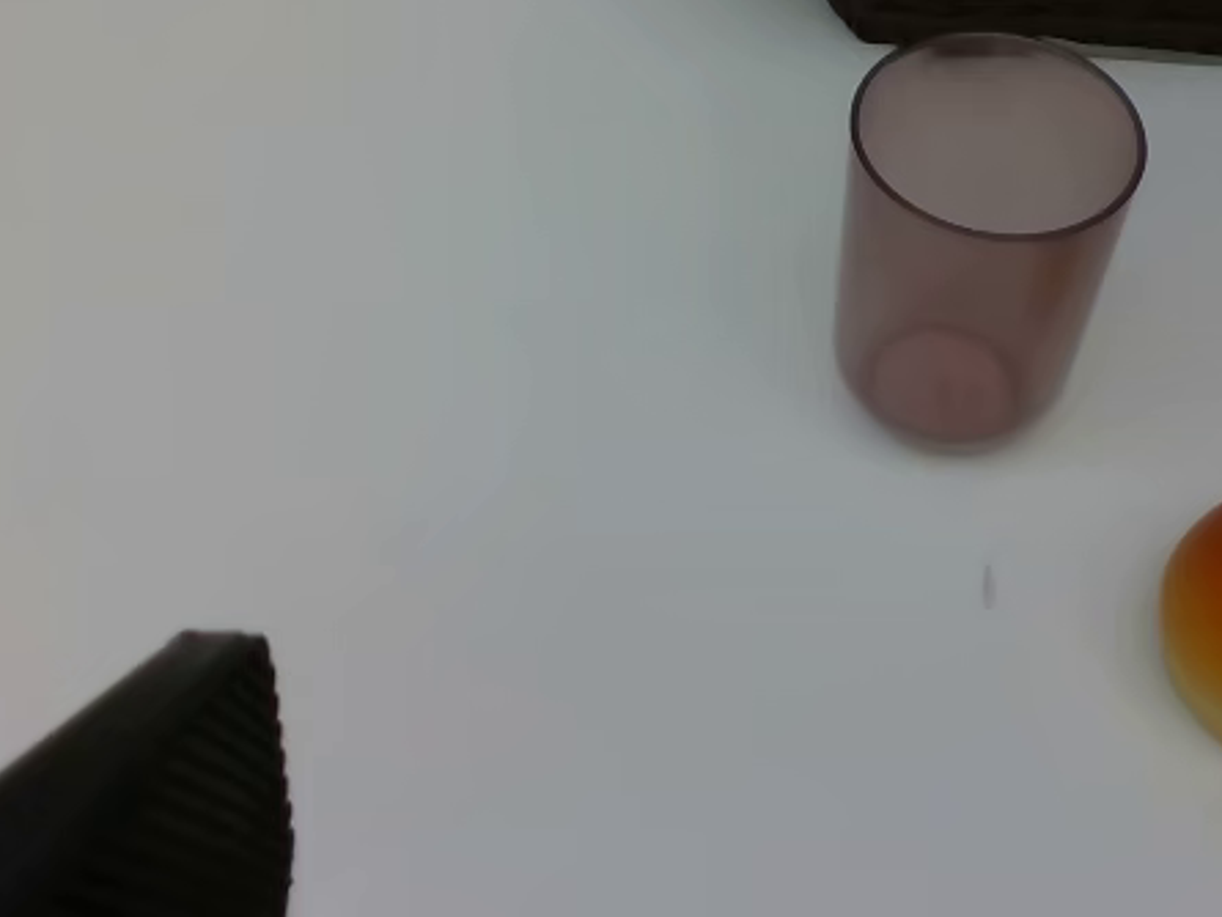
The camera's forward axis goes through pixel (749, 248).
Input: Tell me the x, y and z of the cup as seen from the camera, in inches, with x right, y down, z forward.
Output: (2.6, -1.0, 17.1)
